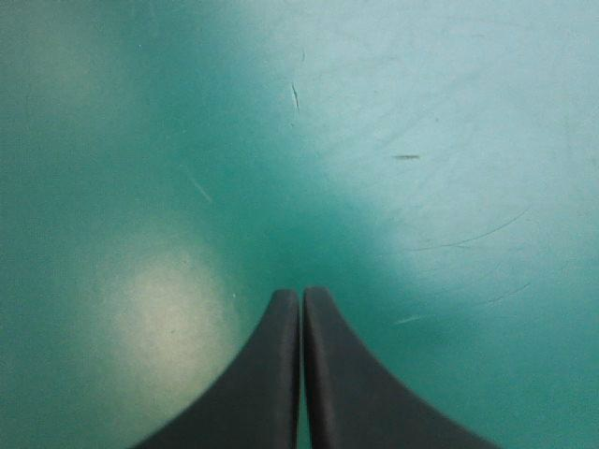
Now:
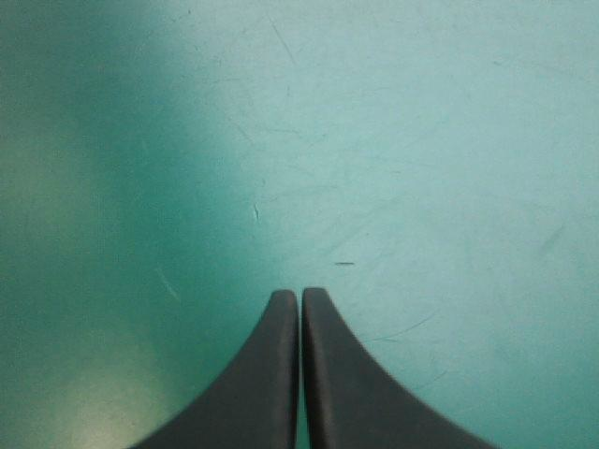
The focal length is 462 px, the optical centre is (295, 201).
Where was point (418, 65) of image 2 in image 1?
out of view
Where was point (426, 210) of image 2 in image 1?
[515, 85]
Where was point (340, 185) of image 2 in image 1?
[402, 56]
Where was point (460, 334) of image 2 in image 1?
[549, 239]
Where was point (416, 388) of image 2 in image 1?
[490, 301]
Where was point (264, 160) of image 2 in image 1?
[304, 26]
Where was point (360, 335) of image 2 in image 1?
[425, 241]
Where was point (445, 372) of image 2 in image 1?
[528, 283]
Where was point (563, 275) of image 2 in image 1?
out of view
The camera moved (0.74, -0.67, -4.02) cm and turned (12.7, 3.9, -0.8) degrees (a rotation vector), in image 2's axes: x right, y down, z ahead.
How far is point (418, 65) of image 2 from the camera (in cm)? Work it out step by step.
In image 1: out of view, so can't triangulate
Depth ≈ 25.2 cm
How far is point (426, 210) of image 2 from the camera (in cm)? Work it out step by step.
In image 1: (515, 85)
Lens distortion: small
Without the rotation = (515, 85) rotated by (-12.7, -3.9, 0.8) degrees = (473, 194)
Parallax in x = 473 - 426 = 47 px
Pixels from centre = 473 - 295 = 178 px
Depth = (focal length × move right - pixels from centre × move ahead) / parallax = (462 × 0.74 - 178 × (-4.02)) / 47 = (341.88 - (-715.56)) / 47 = 1057.44 / 47 = 22.5 cm
